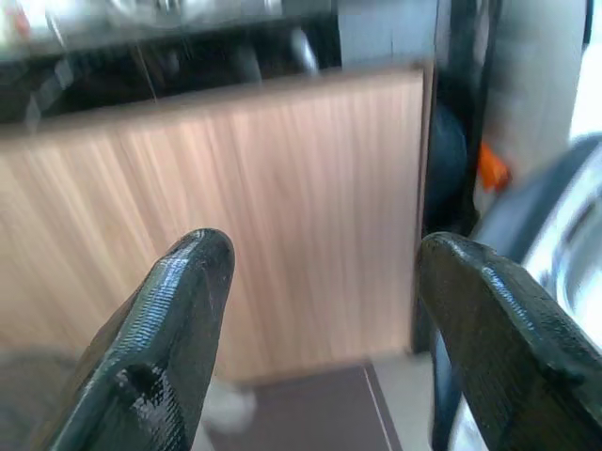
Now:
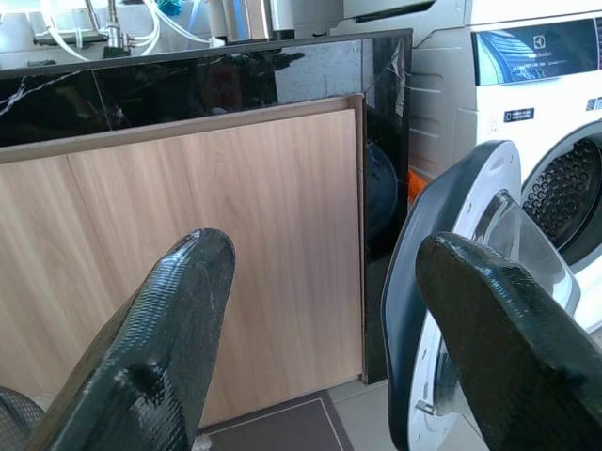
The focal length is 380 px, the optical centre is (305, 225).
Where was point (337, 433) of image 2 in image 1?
[379, 404]
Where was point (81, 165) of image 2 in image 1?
[131, 142]
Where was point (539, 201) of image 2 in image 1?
out of view
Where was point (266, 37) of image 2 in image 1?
out of view
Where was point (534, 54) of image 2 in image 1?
out of view
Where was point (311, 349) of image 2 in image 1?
[359, 322]
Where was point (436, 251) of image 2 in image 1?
on the gripper
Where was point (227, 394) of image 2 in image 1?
[274, 357]
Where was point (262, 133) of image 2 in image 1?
[316, 105]
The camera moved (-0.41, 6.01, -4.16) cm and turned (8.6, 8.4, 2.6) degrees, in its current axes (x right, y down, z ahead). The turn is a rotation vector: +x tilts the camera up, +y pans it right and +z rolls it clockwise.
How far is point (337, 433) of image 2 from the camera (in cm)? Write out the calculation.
Match in image 1: (379, 404)
Lens distortion: small
With the camera's turn undone = (379, 404) rotated by (-8.6, -8.4, -2.6) degrees = (336, 472)
Disparity in y = 472 − 433 = 39 px
Pixels from centre = 472 − 225 = 247 px
Depth = (focal length × move down − pixels from centre × move ahead) ÷ disparity = (380 × 6.01 − 247 × (-4.16)) ÷ 39 = (2283.8 − (-1027.52)) ÷ 39 = 3311.32 ÷ 39 = 84.9 cm
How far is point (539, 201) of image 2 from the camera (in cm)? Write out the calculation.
Match in image 1: out of view, so can't triangulate
Depth ≈ 81.4 cm
